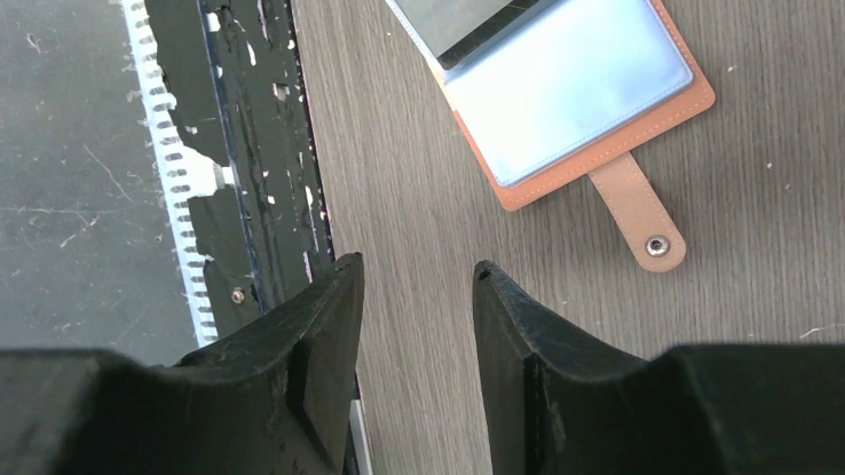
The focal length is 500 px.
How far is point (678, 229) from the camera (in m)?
0.23
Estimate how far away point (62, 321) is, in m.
0.41
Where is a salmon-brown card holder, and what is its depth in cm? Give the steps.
Position in the image: (568, 72)
Endpoints: (465, 133), (669, 16)
Span in pixels = √((669 - 465)² + (133 - 16)²) = 235 px
True span ≈ 10.2 cm
Distance from the camera = focal length × true span / span in pixels = 500 × 10.2 / 235 = 21.7 cm
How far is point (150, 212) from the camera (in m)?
0.35
